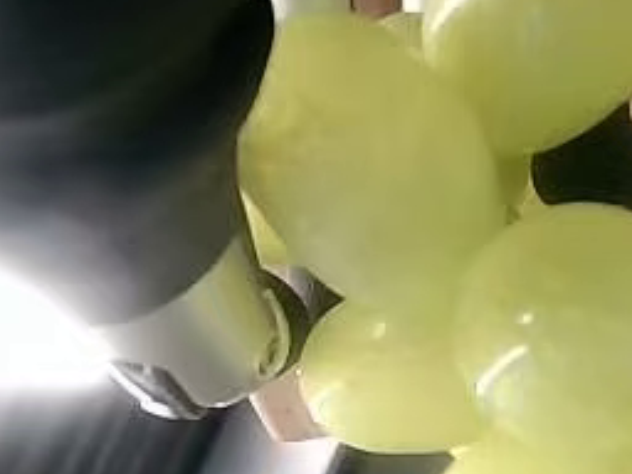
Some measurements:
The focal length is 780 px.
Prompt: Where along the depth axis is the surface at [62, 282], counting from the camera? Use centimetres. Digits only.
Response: 7.6

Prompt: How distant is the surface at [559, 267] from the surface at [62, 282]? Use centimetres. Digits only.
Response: 4.9

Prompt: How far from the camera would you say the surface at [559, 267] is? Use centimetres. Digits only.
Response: 7.6

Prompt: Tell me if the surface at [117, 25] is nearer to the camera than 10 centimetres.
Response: Yes.

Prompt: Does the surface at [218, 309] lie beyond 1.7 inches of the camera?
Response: Yes.

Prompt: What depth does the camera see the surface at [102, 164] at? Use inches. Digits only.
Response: 2.6

